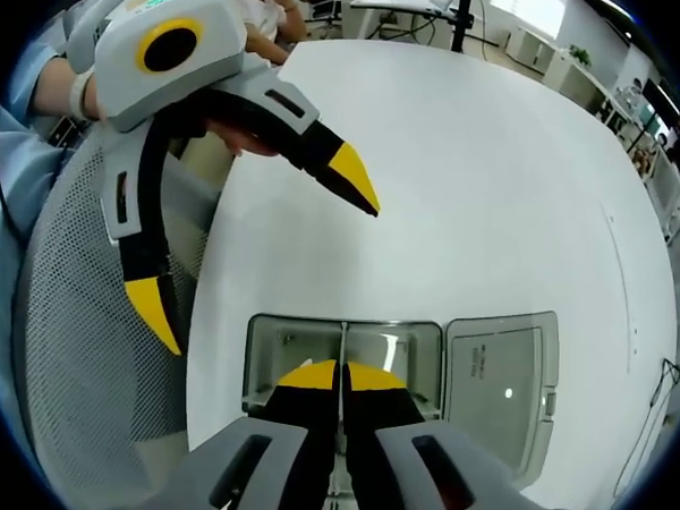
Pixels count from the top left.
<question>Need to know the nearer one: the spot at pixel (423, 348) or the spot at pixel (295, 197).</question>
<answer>Looks like the spot at pixel (423, 348).</answer>
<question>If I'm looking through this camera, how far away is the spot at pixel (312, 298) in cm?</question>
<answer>It's about 18.5cm away.</answer>
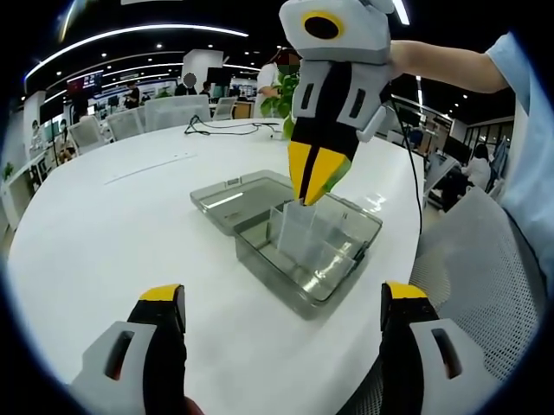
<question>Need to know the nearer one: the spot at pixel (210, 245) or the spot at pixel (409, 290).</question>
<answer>Looks like the spot at pixel (409, 290).</answer>
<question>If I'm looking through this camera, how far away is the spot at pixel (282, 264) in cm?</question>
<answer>It's about 20.6cm away.</answer>
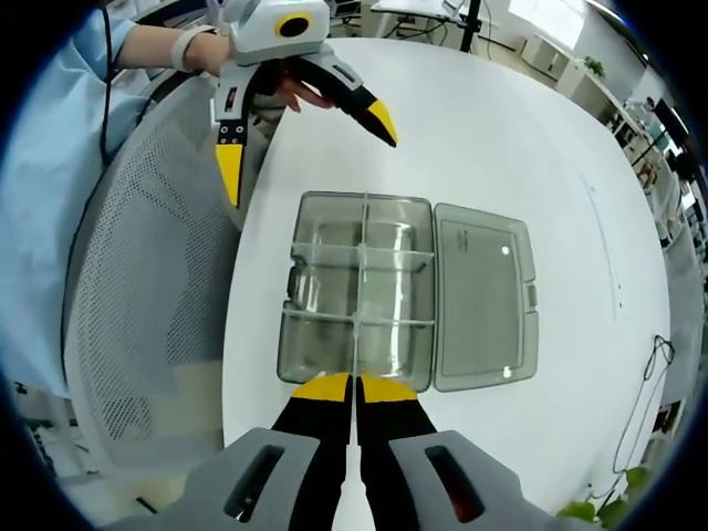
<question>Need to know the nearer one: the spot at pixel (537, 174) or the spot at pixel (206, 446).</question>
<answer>Looks like the spot at pixel (206, 446).</answer>
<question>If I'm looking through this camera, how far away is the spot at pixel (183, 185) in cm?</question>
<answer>It's about 20.7cm away.</answer>
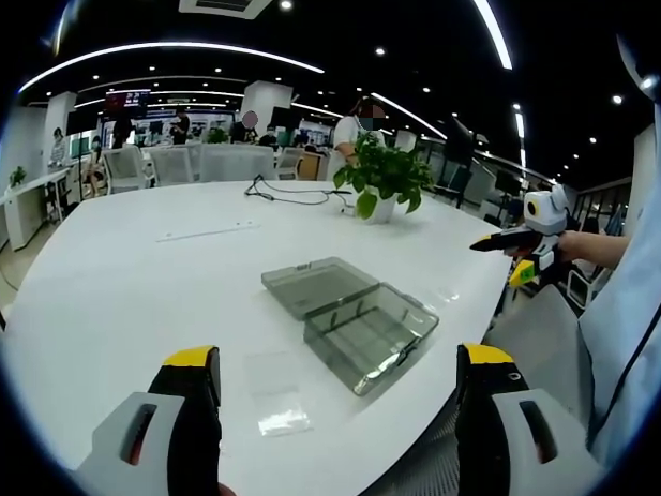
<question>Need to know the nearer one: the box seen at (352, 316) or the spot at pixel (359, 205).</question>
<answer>Looks like the box seen at (352, 316).</answer>
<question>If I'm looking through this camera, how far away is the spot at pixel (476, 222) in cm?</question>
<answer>It's about 137.8cm away.</answer>
